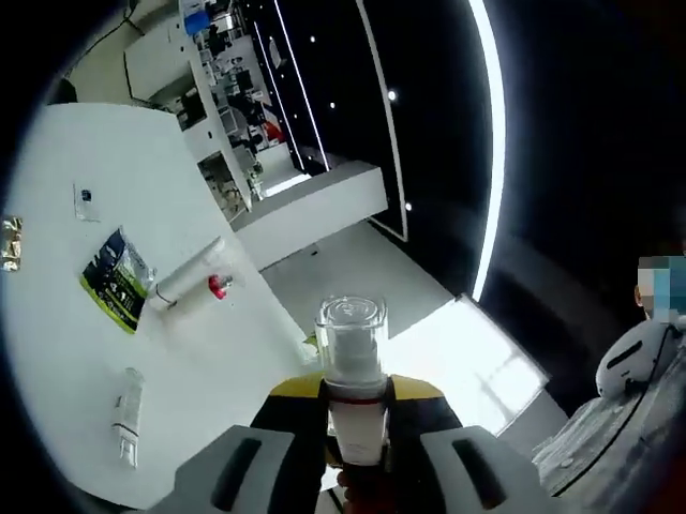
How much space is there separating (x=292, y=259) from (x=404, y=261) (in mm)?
1917

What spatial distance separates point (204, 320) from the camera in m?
0.42

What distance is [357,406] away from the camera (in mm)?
93

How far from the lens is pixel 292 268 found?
3738 millimetres

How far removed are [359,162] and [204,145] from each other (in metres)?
2.23

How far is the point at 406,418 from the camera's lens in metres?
0.07

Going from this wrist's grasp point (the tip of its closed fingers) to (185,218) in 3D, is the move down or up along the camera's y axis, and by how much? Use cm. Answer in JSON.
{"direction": "up", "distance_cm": 20.5}

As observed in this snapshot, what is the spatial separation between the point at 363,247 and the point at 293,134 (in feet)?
12.36

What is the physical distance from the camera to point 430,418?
6.6 cm

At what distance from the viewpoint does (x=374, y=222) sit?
4.16 m

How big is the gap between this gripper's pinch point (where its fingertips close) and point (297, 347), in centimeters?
119.6

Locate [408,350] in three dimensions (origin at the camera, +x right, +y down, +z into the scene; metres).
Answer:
(0.658, 0.950, 2.511)

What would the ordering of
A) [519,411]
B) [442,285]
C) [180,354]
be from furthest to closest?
1. [442,285]
2. [519,411]
3. [180,354]

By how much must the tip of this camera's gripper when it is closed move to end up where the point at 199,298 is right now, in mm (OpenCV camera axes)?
(-242, -6, 175)

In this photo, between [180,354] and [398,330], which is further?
[398,330]

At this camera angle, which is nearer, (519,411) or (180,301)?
(180,301)

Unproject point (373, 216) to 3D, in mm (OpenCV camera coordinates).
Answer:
(377, -1005, 4149)

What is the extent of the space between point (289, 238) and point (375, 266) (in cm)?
137.7

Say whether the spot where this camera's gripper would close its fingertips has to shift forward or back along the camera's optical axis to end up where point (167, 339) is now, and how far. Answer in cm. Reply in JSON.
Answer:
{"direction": "forward", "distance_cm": 14.2}

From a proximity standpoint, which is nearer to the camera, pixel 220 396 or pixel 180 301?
pixel 180 301

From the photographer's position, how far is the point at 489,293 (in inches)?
100.98

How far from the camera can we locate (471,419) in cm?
178.6

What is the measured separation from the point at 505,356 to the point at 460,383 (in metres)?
0.69

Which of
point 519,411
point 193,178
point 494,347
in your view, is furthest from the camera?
point 494,347

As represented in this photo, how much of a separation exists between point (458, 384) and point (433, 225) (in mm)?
2099

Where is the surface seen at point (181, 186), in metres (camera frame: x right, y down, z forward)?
(-0.571, -0.278, 0.553)

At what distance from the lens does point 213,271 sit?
303 mm
